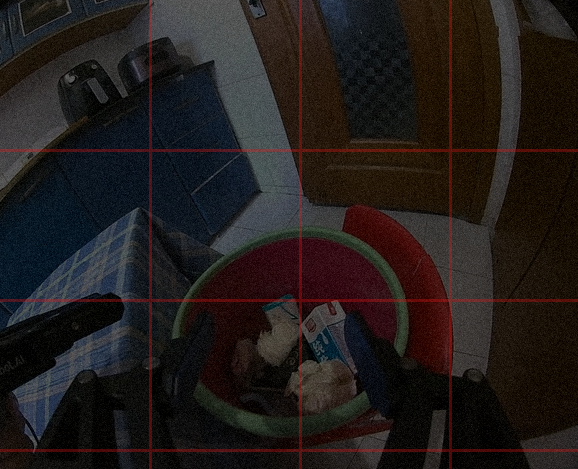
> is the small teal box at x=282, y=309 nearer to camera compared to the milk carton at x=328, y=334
no
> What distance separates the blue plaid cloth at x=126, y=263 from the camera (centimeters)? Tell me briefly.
Around 26.2 cm.
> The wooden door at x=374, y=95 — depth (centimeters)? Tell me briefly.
70.3 cm or so.
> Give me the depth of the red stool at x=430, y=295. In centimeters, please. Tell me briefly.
Approximately 21.3 cm.
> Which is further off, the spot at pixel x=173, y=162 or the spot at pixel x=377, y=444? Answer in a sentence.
It would be the spot at pixel x=173, y=162.
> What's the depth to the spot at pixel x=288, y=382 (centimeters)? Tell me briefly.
25.7 cm or so.
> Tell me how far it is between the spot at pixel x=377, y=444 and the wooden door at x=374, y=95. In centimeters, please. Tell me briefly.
Best guess: 103.1 cm.
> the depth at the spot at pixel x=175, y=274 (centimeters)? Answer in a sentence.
The depth is 36.9 cm.
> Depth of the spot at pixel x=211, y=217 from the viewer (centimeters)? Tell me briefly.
Roughly 110.4 cm.
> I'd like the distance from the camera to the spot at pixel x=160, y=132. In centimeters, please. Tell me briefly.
Roughly 79.9 cm.
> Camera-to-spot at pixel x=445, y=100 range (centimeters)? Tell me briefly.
58.8 cm.
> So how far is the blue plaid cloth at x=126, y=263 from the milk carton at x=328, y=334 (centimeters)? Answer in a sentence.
I get 27.8 cm.
